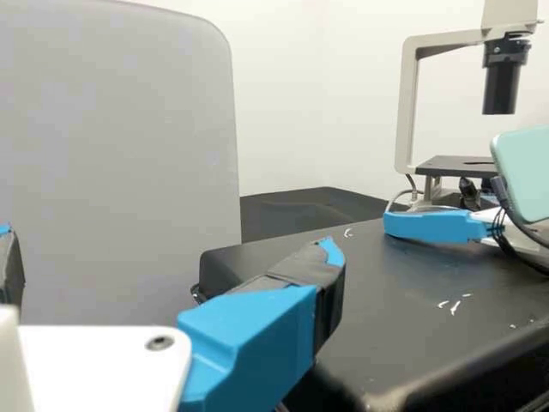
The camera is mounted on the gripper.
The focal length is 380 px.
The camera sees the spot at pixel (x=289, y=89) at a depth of 120 cm.
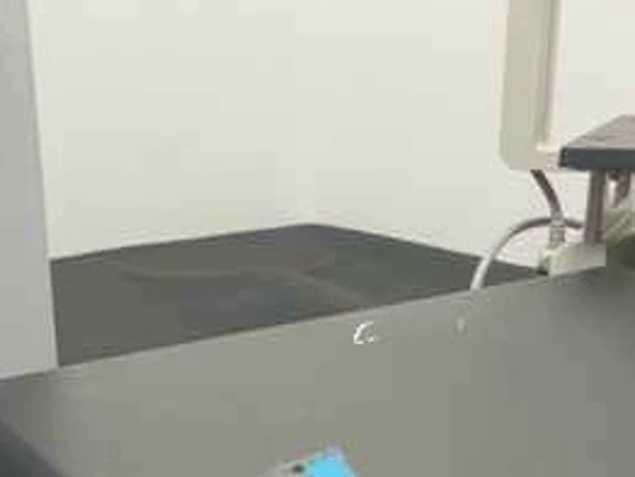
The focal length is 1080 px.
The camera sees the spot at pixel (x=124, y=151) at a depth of 118 cm.
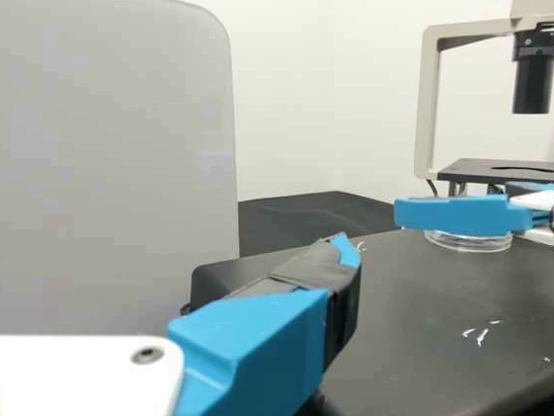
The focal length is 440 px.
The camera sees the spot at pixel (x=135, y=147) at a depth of 38 cm.
